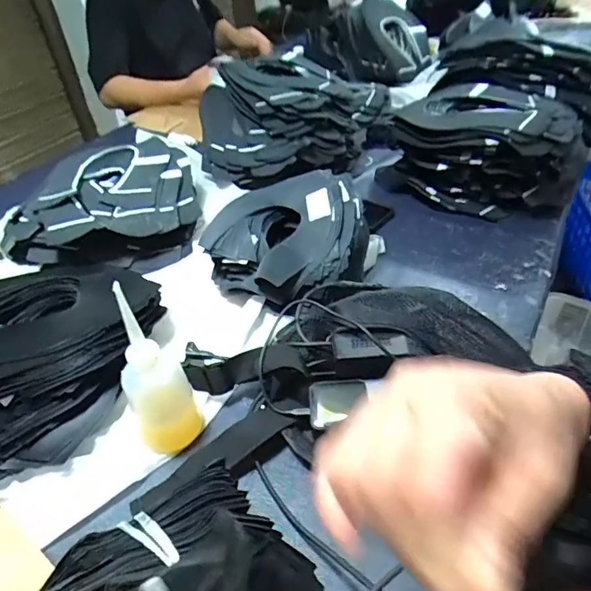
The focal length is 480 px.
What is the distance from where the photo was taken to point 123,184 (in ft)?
2.53

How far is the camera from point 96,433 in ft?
1.62

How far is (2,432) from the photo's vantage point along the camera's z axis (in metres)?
0.48

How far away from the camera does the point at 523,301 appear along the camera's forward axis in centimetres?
62.0

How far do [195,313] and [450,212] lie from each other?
458mm

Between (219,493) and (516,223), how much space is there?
23.78 inches

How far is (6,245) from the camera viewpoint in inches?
31.04

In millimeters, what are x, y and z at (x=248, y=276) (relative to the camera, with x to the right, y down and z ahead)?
(-61, -24, 615)

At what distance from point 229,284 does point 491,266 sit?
370 millimetres

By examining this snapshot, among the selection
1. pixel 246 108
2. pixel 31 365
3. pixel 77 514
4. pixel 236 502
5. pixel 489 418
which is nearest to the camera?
pixel 489 418

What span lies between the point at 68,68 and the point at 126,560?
7.700 feet

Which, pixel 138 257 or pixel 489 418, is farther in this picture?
pixel 138 257

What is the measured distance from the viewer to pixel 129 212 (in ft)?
2.35

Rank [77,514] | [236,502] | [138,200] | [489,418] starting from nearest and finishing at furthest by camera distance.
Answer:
[489,418] < [236,502] < [77,514] < [138,200]

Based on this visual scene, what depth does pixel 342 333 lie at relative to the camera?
49.9cm

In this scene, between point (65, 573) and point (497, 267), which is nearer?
point (65, 573)

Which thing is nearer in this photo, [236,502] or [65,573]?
[65,573]

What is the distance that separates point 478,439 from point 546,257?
626mm

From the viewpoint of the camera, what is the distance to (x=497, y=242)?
71.7 centimetres

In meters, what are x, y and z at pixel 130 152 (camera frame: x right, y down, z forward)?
(-0.292, -0.253, 0.843)

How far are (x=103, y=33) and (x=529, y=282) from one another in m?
1.30

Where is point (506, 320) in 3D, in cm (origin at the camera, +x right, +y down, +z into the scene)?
(26.6, 3.2, 59.8)

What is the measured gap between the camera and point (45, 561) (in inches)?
15.93
